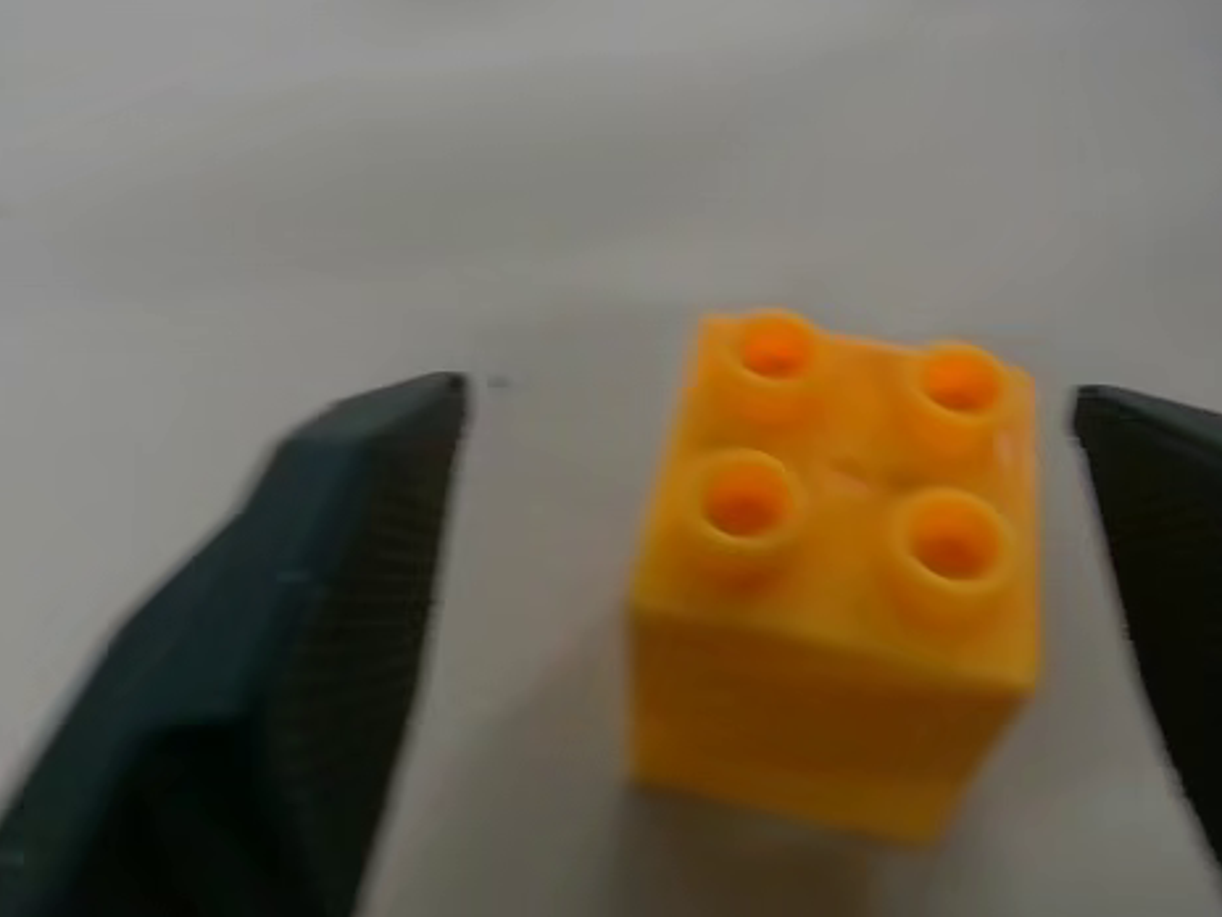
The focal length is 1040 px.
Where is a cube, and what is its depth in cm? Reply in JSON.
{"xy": [838, 570], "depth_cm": 8.7}
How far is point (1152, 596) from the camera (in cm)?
9.3
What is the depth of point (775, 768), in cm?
9.9
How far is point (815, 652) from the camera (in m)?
0.084
